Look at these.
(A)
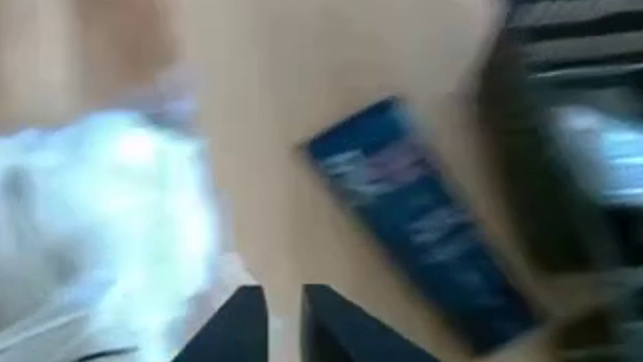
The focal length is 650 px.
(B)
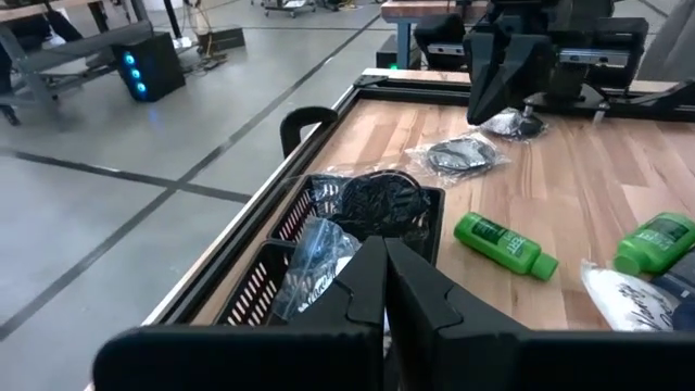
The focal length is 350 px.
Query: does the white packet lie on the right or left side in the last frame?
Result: right
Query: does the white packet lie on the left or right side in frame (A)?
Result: left
